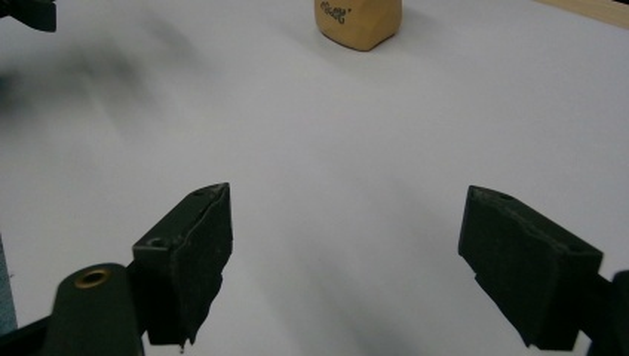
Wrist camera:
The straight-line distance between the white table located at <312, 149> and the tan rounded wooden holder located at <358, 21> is 13.0 centimeters.
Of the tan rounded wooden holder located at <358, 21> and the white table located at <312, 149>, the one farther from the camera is the tan rounded wooden holder.
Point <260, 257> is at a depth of 19.1 centimeters.
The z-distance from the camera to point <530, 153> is 21.5 centimeters.
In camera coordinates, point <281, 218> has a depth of 20.5 centimeters.
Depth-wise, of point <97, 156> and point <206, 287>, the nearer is point <206, 287>.
